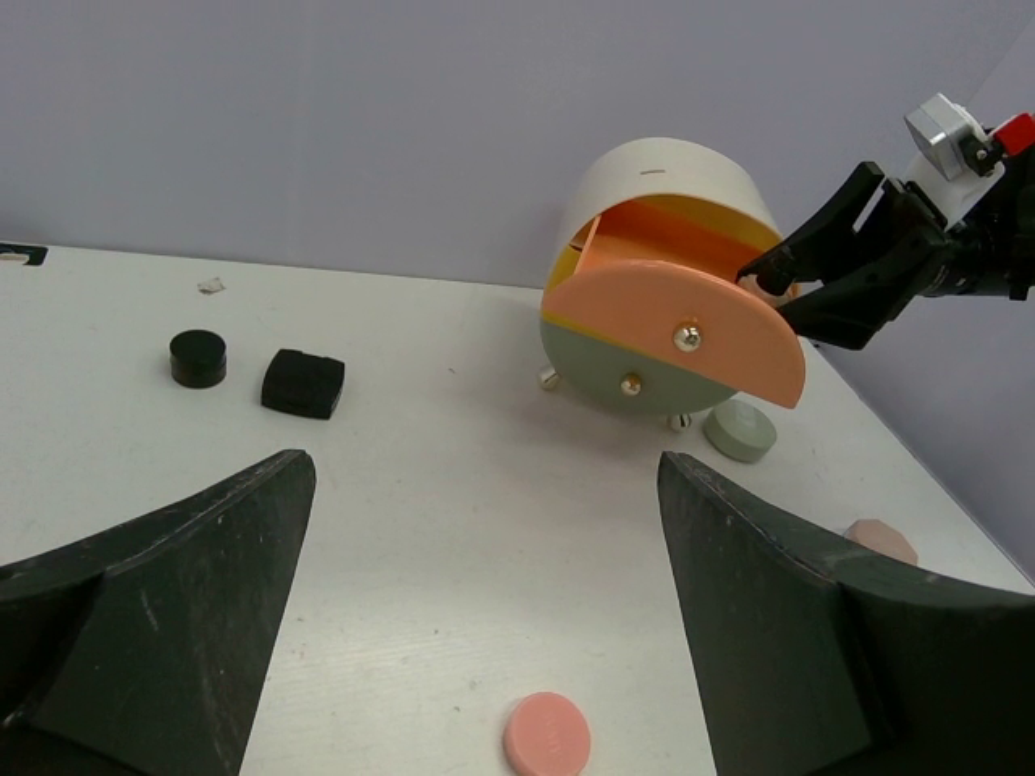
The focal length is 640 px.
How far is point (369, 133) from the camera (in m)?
0.649
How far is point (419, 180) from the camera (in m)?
0.699
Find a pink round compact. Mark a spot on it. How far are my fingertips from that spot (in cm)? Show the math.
Where the fingertips would meet: pixel (482, 465), depth ~ 14.9 cm
Pink round compact: pixel (547, 731), depth ~ 41.2 cm
Ahead = object depth - fingertip depth = 41.2 - 14.9 = 26.3 cm
Right of the fingertips ~ 3.3 cm
Down from the fingertips ~ 20.4 cm
Total distance = sqrt(ahead**2 + right**2 + down**2) = sqrt(26.3**2 + 3.3**2 + 20.4**2) = 33.4 cm
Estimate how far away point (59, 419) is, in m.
0.496
